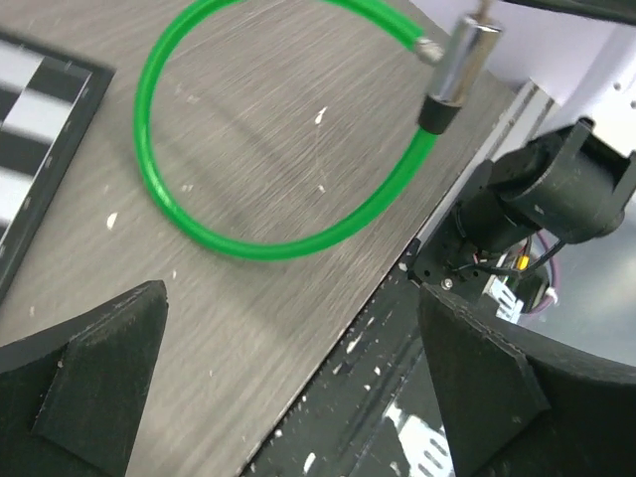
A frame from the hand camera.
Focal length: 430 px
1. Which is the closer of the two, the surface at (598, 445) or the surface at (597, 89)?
The surface at (598, 445)
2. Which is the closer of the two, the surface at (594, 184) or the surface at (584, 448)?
The surface at (584, 448)
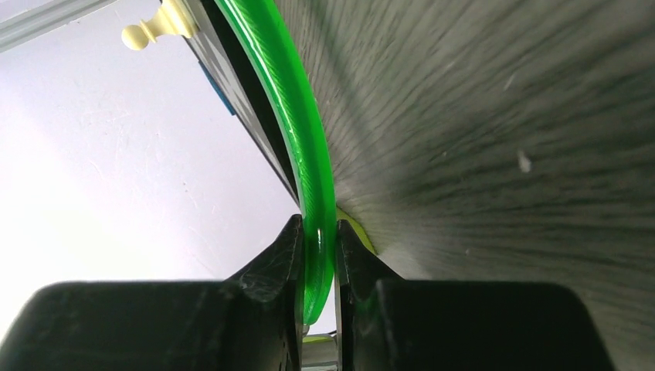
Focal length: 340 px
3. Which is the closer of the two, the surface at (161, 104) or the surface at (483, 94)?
The surface at (483, 94)
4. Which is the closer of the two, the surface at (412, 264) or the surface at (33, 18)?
The surface at (412, 264)
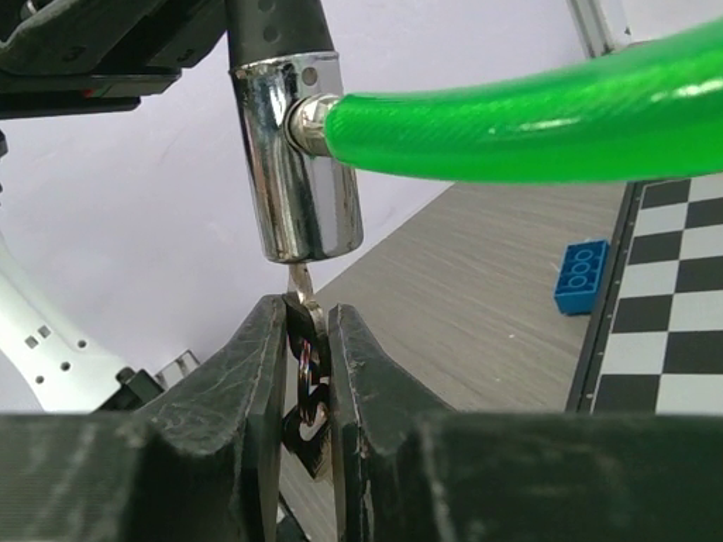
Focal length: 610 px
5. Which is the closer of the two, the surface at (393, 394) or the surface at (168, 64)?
The surface at (393, 394)
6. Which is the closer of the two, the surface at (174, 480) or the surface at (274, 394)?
The surface at (174, 480)
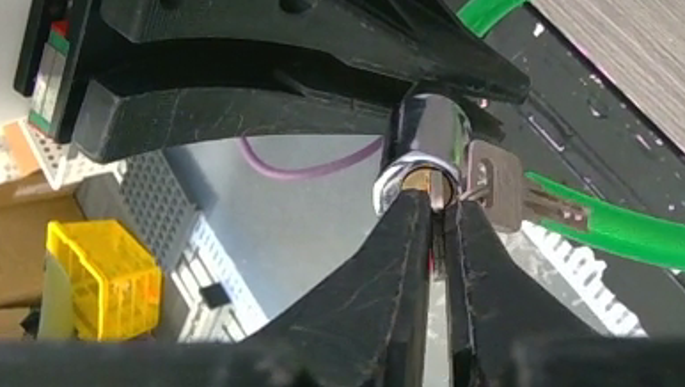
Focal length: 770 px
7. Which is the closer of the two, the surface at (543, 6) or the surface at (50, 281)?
The surface at (543, 6)
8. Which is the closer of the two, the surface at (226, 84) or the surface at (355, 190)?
The surface at (226, 84)
